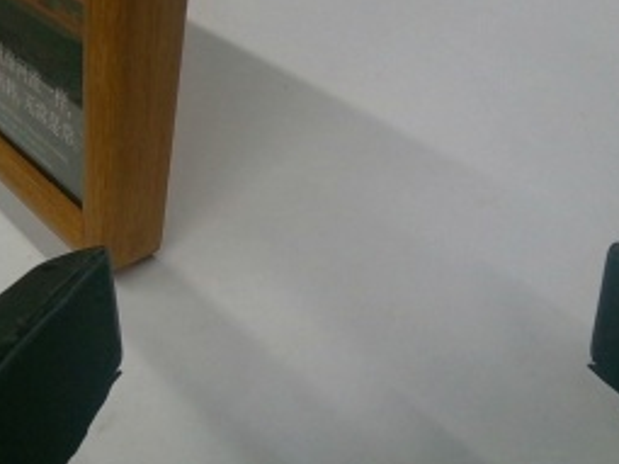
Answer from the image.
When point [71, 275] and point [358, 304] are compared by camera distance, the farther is point [358, 304].
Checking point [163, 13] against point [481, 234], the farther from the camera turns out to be point [481, 234].
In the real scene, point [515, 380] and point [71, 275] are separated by 11.4 cm, point to point.
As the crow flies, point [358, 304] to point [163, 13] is 9.3 cm.
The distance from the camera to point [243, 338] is 15.0 cm.
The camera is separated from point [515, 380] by 14.0 cm.
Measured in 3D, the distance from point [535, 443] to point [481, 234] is 6.4 cm.
